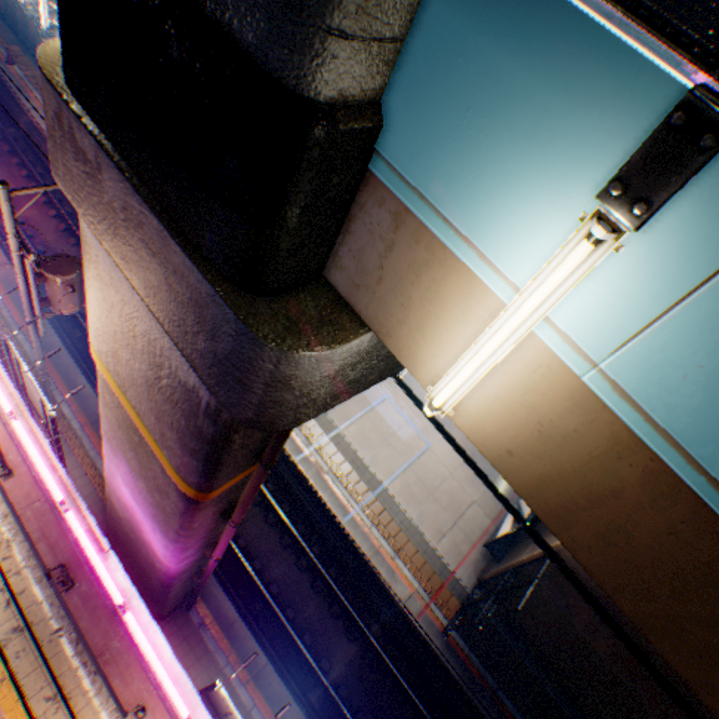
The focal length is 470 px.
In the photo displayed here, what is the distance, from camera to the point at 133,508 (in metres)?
10.8

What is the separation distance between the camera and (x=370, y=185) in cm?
326

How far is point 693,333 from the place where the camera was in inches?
85.7

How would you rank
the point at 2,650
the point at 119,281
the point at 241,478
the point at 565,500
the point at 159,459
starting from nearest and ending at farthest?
the point at 565,500 < the point at 119,281 < the point at 2,650 < the point at 159,459 < the point at 241,478

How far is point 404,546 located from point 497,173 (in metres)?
18.8

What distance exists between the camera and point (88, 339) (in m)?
20.8

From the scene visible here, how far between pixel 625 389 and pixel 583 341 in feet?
1.12

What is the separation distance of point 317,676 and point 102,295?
15899mm

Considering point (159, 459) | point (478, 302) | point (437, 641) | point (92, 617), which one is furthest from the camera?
point (437, 641)

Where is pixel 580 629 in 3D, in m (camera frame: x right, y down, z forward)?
(7.58, 9.10, 16.56)

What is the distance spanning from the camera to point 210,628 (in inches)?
625

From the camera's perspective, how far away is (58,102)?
441cm

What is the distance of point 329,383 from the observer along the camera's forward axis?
174 inches

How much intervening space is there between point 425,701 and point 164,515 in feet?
46.6

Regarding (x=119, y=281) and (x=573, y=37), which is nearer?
(x=573, y=37)

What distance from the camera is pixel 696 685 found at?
311cm

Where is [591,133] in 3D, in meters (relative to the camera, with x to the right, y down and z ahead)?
(1.11, -1.08, 2.10)

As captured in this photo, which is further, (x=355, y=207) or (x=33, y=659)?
(x=33, y=659)

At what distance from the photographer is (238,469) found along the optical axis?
22.9 feet

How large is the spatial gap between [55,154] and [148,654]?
29.9 ft

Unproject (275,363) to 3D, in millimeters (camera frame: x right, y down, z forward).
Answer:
(-640, 11, 3765)

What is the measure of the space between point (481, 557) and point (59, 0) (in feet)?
69.4

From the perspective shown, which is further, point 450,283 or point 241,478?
point 241,478
